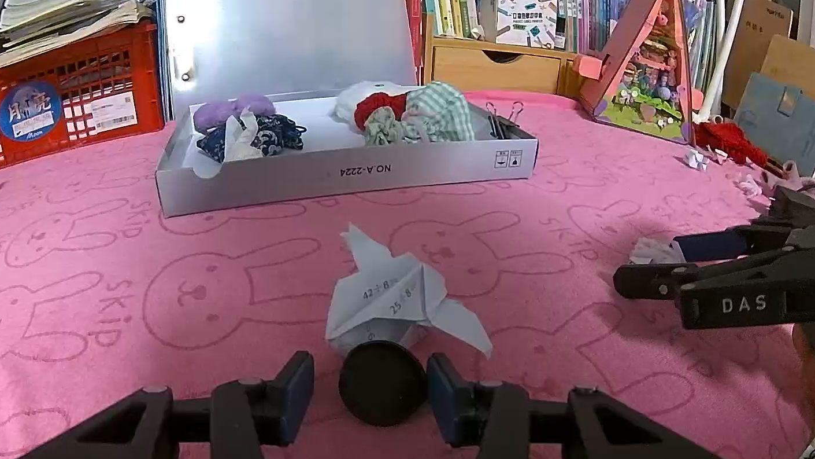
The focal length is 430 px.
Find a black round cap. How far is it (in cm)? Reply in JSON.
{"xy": [382, 379], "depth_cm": 14.4}
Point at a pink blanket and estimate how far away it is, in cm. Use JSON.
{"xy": [58, 296], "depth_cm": 20.3}
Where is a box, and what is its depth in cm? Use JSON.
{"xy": [318, 40], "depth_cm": 49.1}
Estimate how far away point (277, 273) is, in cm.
22.8
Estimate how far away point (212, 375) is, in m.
0.167
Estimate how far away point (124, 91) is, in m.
0.438
